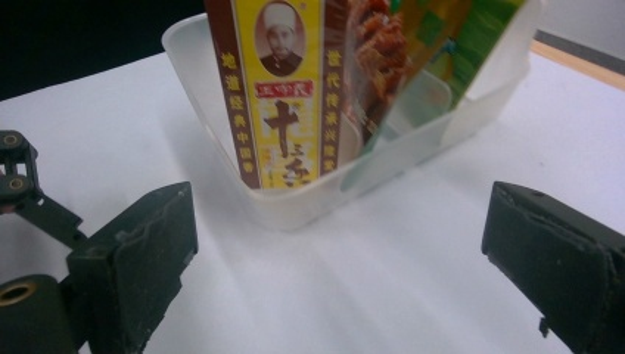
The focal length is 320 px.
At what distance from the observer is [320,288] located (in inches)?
7.43

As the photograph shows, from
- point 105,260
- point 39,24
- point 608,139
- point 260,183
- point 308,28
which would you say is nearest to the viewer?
point 105,260

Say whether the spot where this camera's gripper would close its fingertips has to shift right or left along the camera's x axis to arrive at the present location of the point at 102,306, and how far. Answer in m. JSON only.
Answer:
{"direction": "left", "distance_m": 0.047}

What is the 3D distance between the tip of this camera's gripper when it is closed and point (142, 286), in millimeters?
66

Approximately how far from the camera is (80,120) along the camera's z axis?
313 mm

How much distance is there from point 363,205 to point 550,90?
0.21 metres

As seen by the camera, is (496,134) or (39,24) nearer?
(496,134)

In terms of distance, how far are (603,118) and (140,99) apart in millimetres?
420

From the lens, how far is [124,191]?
25.0 cm

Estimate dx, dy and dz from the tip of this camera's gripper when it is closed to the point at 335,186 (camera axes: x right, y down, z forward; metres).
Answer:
(0.005, -0.003, 0.079)

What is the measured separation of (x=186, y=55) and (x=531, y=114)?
279 millimetres

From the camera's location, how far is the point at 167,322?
18.4 cm

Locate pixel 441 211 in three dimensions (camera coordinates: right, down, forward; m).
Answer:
(0.087, 0.023, 0.214)

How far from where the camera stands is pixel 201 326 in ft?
0.59

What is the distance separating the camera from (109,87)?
0.34 meters

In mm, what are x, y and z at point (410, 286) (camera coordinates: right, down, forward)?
(57, 63, 184)

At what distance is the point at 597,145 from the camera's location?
24.2cm

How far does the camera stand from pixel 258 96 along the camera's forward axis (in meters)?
0.15

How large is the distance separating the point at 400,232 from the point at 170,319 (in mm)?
149

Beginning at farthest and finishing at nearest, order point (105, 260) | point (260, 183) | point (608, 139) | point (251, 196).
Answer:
point (608, 139)
point (260, 183)
point (251, 196)
point (105, 260)

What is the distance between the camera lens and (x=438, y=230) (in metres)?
0.20

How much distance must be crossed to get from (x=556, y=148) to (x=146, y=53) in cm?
122.6

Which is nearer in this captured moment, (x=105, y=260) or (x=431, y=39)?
(x=105, y=260)

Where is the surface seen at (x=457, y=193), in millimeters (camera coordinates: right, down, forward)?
(102, 11, 222)

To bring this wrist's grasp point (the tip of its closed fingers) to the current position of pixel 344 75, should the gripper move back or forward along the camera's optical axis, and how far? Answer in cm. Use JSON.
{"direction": "forward", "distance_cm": 3.9}

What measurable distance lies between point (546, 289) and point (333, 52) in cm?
11.6

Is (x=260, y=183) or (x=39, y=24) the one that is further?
(x=39, y=24)
